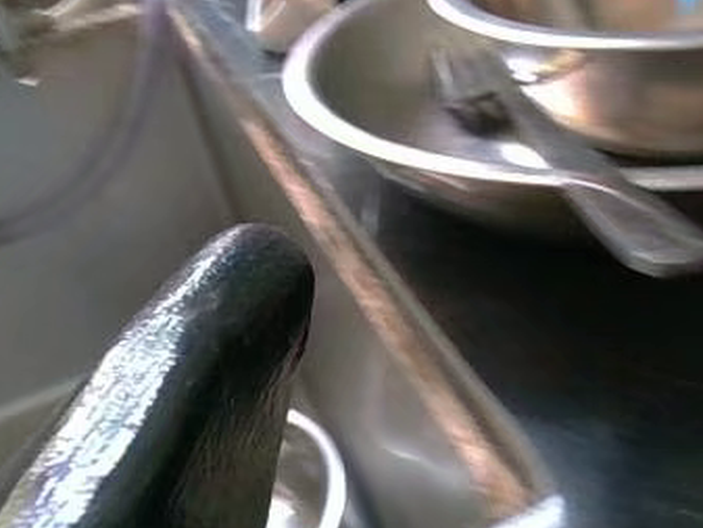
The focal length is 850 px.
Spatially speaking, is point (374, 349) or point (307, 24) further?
point (307, 24)

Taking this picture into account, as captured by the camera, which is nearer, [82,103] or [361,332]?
[361,332]

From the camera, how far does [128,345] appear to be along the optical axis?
0.07 m

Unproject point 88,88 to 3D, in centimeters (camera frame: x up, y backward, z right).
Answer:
(9.2, -44.8, -13.6)

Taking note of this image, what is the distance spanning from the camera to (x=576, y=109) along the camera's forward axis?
0.556 ft

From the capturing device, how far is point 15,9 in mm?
334

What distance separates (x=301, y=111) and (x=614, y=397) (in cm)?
8.7

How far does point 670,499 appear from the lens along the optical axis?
0.366ft

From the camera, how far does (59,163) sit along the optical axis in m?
0.46

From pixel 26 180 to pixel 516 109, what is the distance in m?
0.35

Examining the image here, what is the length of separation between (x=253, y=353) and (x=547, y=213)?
0.259ft

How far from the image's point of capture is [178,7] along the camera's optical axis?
0.40 m

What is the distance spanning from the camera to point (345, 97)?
0.20 m

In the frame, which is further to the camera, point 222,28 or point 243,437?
point 222,28

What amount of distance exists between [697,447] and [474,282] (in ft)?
0.19

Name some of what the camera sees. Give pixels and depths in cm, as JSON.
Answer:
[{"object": "fork", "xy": [568, 174], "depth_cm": 13.5}, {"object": "pan", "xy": [393, 80], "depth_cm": 21.9}]

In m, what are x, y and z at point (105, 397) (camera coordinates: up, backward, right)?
(-0.010, -0.068, -0.019)

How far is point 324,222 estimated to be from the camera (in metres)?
0.20
